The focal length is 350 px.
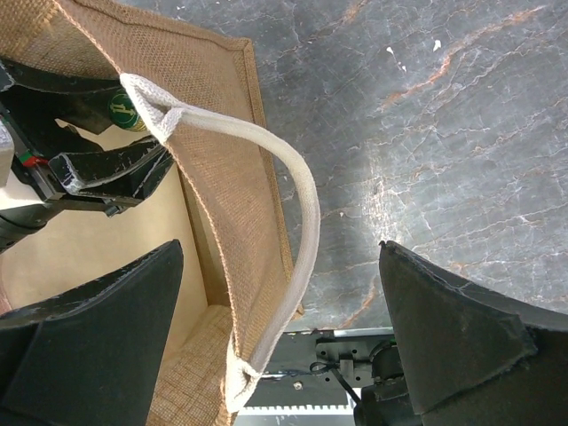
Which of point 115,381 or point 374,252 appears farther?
point 374,252

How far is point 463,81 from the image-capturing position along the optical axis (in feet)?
1.178

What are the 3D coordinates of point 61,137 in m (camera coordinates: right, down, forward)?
(-0.134, -0.046, 0.206)

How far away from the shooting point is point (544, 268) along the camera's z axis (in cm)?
38.7

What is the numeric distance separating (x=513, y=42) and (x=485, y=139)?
3.83 inches

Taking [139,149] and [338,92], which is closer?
[139,149]

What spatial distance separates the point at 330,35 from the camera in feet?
1.216

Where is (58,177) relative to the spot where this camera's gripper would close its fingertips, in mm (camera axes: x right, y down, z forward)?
(-126, -37, 44)

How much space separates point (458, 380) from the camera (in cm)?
8.2

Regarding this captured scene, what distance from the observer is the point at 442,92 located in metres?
0.365

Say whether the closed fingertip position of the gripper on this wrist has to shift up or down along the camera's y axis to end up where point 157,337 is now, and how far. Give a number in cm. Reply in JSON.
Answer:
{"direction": "down", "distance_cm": 2.6}

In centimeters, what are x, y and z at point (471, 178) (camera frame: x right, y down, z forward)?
(20.7, -3.9, 37.9)

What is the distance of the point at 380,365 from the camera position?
414 millimetres

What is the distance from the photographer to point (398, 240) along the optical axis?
0.408m

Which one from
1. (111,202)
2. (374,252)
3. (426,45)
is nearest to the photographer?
(111,202)

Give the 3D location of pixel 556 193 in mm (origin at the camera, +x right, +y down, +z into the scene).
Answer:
(293, -22, 369)

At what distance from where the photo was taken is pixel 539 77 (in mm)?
347

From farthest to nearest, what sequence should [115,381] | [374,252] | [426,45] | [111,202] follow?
[374,252], [426,45], [111,202], [115,381]

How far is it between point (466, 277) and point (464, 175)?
121 millimetres

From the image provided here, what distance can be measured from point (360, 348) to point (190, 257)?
0.797 ft

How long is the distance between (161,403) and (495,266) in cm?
37.2

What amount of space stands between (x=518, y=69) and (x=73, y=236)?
1.529 feet

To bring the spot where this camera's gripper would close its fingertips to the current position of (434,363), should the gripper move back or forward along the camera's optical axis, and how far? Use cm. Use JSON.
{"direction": "back", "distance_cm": 5.4}

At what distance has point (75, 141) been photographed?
0.216 meters

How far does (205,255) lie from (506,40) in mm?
407

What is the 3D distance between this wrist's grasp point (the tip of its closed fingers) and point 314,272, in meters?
0.293

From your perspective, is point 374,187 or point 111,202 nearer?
point 111,202
